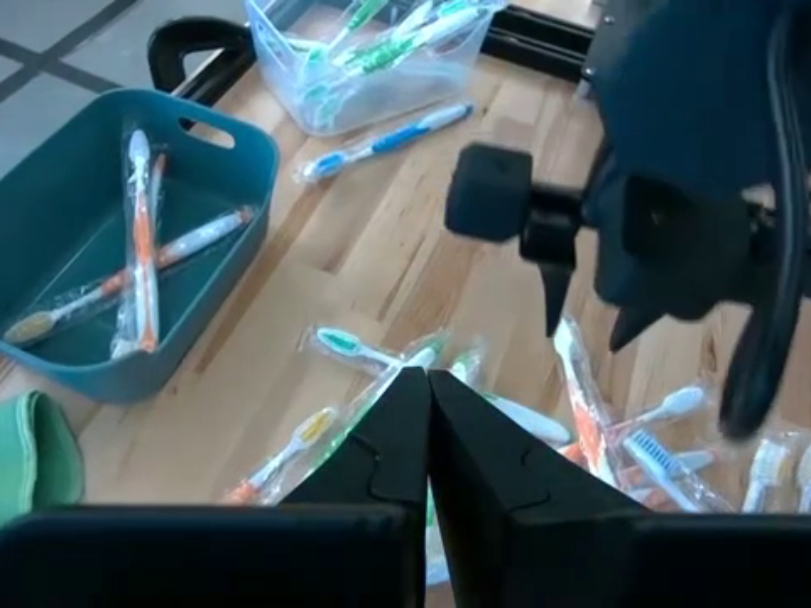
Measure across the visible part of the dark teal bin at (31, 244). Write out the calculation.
True size ≈ 15.2 cm
Opposite edges: (17, 165), (219, 305)
Size in pixels = √((219 − 17)² + (305 − 165)²) = 246 px
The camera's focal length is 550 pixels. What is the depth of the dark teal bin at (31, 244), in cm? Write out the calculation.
Distance from the camera = focal length × true size / size in pixels = 550 × 15.2 / 246 = 34.0 cm
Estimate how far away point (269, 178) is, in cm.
37.9
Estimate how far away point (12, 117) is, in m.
1.680
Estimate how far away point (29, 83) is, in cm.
177.1
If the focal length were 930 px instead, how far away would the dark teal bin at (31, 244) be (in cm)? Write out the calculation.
Distance from the camera = focal length × true size / size in pixels = 930 × 15.2 / 246 = 57.5 cm
